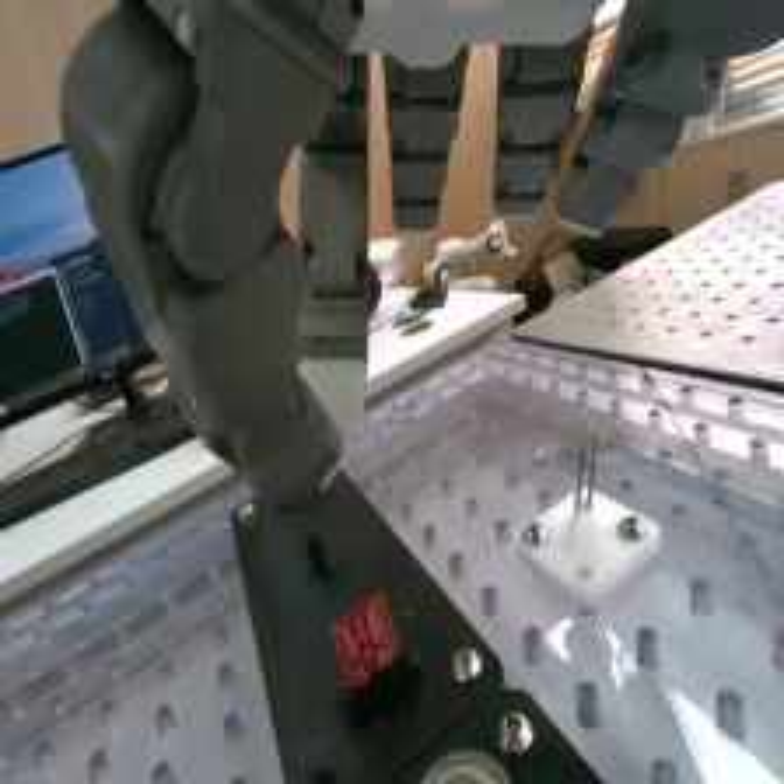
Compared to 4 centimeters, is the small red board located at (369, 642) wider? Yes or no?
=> No.
